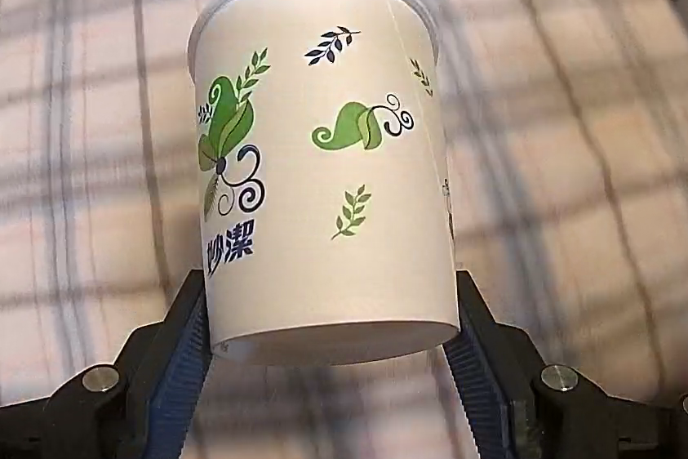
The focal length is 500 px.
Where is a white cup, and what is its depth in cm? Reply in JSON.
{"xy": [321, 143], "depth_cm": 9.5}
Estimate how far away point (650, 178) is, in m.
0.191
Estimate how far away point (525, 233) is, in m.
0.186
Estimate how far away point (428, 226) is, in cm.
9.7
